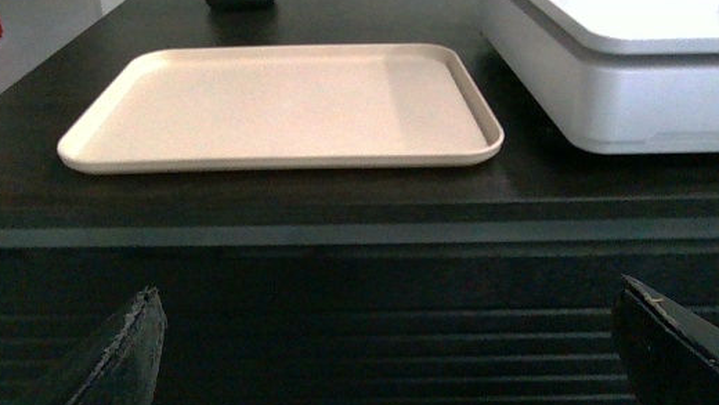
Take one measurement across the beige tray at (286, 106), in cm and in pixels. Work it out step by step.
Actual size ≈ 30.7 cm
Endpoints: (85, 111), (486, 103)
Apparent size = √((486 - 85)² + (111 - 103)²) = 401 px
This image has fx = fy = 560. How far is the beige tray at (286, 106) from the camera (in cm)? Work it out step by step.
Depth = focal length × actual size / apparent size = 560 × 30.7 / 401 = 42.9 cm
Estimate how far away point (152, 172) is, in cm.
37.0
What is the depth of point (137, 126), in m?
0.429
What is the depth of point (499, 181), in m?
0.350
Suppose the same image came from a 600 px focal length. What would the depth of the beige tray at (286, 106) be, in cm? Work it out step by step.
Depth = focal length × actual size / apparent size = 600 × 30.7 / 401 = 45.9 cm
